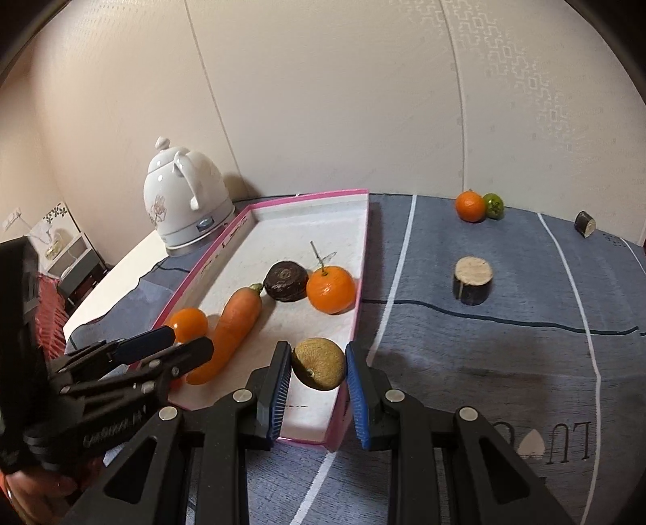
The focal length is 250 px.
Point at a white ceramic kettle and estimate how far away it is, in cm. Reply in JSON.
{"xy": [188, 202], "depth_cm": 32.1}
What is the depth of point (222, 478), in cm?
4.3
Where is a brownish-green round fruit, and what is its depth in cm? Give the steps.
Location: (319, 364)
Edge pixels: (318, 337), (318, 390)
Apparent span = 390 - 337 = 53 px
Actual span ≈ 2.5 cm
Distance from the camera = focal length · actual span / apparent span = 250 · 2.5 / 53 = 11.8 cm
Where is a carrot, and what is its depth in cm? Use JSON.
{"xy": [238, 331], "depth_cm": 19.2}
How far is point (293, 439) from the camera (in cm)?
10.8
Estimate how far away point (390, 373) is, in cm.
15.4
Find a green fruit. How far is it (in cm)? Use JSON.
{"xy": [493, 205], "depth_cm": 23.7}
